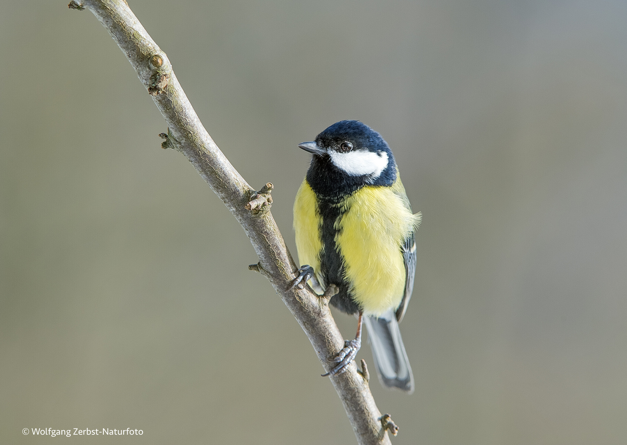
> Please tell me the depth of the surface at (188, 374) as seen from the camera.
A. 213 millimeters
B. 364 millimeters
B.
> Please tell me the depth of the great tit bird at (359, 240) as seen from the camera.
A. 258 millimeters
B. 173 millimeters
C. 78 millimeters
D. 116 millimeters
A.
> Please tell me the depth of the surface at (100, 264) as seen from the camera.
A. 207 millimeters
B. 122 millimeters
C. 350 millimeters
C.
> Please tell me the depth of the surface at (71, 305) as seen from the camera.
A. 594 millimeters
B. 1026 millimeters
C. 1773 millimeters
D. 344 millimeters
D.
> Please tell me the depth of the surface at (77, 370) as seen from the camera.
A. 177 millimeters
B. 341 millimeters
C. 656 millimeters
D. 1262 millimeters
B.
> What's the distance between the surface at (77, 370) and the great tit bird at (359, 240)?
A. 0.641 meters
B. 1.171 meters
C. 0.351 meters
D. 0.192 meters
D.
